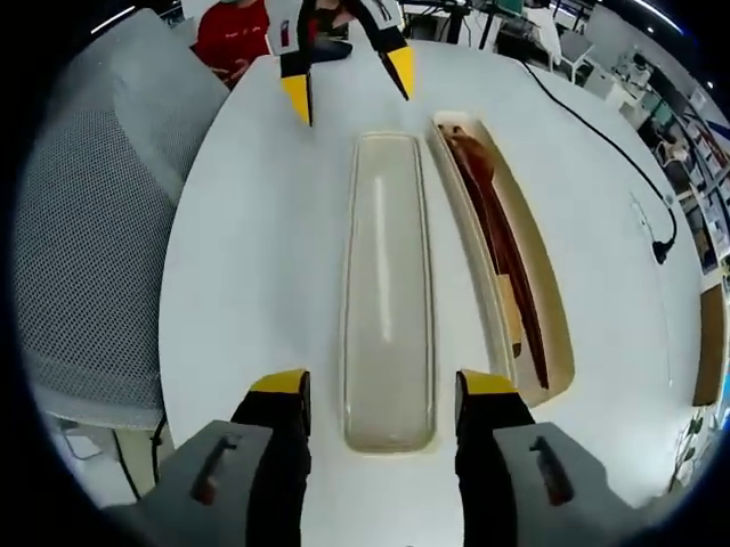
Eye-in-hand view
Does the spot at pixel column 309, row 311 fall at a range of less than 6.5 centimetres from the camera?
No.
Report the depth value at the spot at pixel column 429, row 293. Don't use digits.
Fifteen centimetres.
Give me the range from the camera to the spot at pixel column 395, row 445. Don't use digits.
Eleven centimetres.
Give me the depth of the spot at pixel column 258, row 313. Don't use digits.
Fourteen centimetres.
